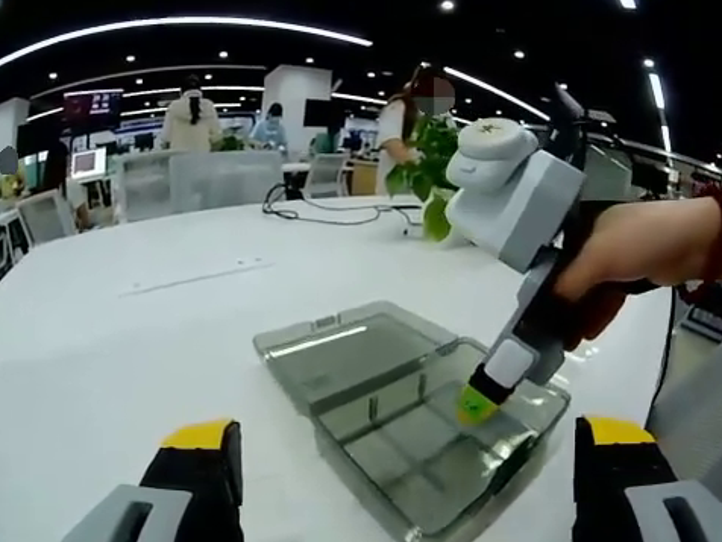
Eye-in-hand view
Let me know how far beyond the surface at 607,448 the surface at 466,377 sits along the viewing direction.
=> Around 21.5cm
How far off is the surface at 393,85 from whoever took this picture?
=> Around 536.7cm
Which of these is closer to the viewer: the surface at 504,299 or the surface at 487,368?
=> The surface at 487,368
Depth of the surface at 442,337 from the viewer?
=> Around 29.6cm
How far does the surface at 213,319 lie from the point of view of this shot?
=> Around 37.0cm
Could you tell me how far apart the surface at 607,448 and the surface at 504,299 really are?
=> Around 42.6cm
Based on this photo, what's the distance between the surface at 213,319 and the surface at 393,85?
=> Around 619.7cm
